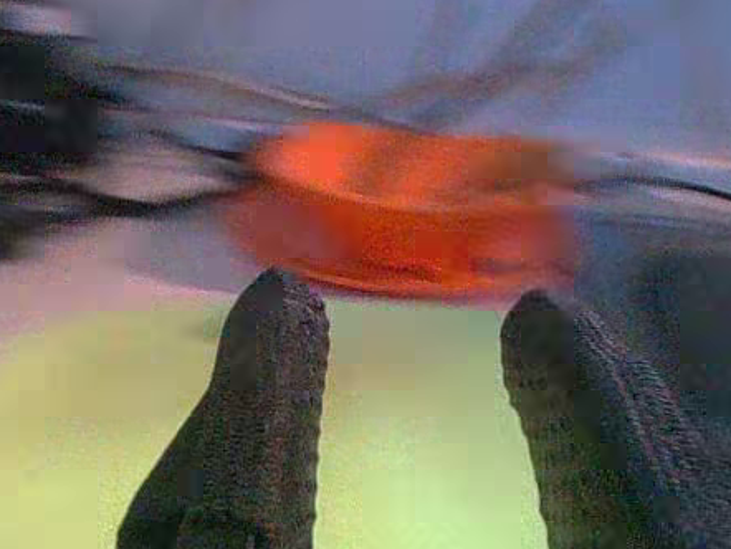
What depth would a depth sensor at the camera report for pixel 530,73?
Answer: ~525 mm
depth of pixel 629,392
Answer: ~71 mm
Can you tell how far pixel 659,498 is from the camera?
Answer: ~61 mm
Which of these two is further from the camera: pixel 320,384, pixel 668,424?
Answer: pixel 320,384
